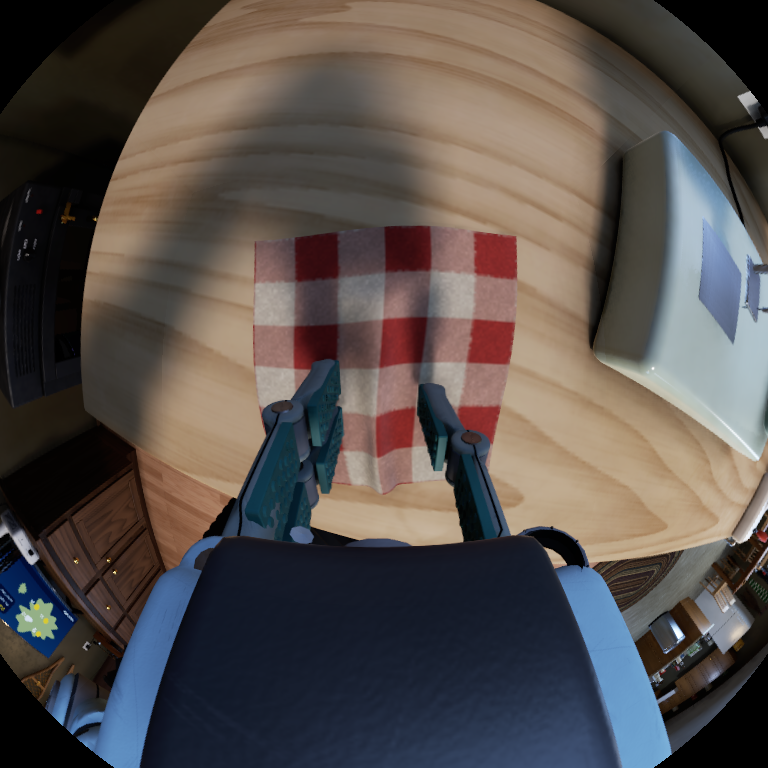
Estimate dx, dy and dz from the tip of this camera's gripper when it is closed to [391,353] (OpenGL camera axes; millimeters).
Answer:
(6, 32, -25)

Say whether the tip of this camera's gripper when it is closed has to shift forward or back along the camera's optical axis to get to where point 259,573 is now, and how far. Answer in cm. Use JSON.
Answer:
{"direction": "back", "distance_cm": 11.5}

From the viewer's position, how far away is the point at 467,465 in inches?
3.37

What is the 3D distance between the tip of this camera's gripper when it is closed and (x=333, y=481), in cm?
8.0

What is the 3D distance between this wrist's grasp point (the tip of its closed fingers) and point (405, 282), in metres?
0.074

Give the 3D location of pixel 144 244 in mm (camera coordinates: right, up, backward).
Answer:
(-186, 108, -145)

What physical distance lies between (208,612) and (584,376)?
211 mm

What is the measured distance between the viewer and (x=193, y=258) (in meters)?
0.149

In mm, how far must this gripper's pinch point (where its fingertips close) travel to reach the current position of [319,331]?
64

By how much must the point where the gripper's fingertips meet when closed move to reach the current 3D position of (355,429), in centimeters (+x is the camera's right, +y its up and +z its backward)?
(-1.6, -1.3, -4.1)

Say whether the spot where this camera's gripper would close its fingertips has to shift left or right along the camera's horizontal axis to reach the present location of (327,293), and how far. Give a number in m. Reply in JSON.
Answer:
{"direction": "left", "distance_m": 0.030}

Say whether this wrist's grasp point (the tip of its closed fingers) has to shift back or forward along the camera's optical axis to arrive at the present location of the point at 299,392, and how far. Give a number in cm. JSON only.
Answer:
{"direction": "back", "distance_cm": 2.7}

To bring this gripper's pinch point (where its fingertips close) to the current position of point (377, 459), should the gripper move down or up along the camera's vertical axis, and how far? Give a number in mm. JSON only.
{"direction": "down", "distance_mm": 30}

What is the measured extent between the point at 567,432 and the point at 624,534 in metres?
0.190

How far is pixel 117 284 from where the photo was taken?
15.2 centimetres

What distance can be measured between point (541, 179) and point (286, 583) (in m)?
0.213

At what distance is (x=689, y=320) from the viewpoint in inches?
3.48

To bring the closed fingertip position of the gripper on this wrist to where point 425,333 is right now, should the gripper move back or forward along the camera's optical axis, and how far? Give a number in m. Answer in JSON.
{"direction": "forward", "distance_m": 0.025}

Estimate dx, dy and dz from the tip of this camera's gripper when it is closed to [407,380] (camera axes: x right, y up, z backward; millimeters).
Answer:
(16, 17, -32)

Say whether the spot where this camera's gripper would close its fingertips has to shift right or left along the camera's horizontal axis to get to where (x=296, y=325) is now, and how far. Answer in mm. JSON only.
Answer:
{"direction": "left", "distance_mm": 49}
